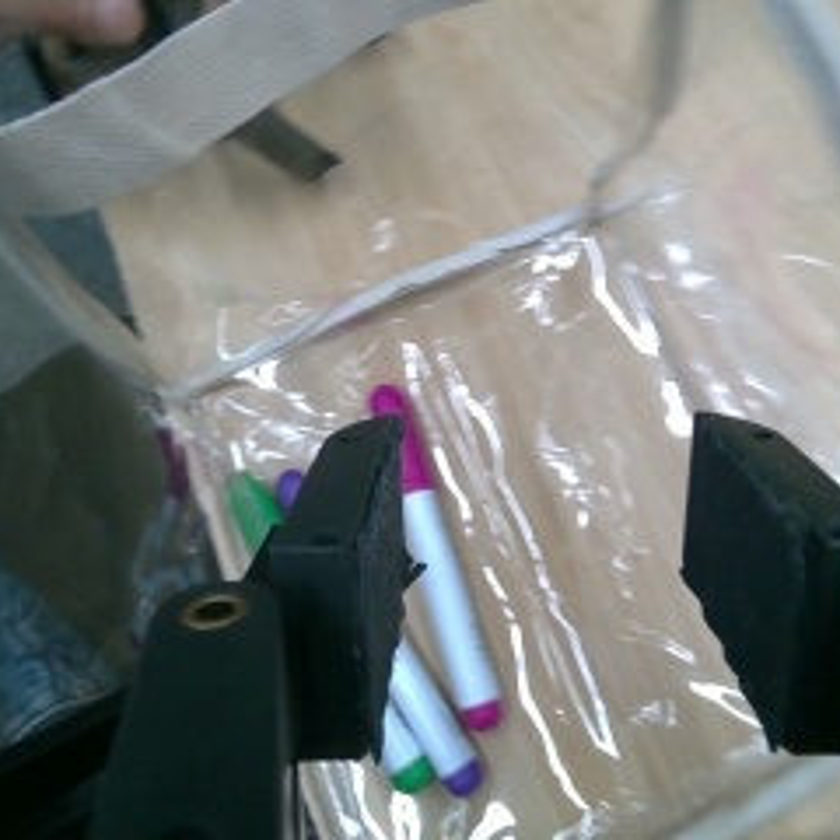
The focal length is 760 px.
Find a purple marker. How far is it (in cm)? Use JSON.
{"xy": [442, 586], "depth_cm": 28.0}
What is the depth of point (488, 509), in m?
0.302
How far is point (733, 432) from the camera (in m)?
0.096
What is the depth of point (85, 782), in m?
0.063
